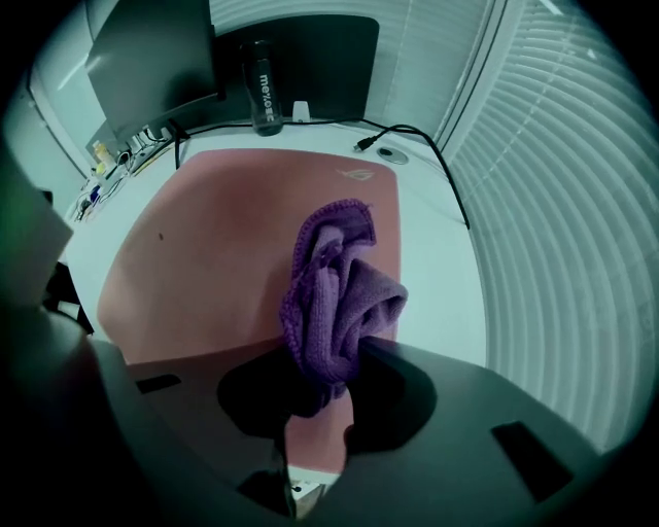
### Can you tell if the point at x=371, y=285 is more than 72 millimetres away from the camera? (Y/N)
Y

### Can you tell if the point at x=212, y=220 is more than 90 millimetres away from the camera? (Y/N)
Y

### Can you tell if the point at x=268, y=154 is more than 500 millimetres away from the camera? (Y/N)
N

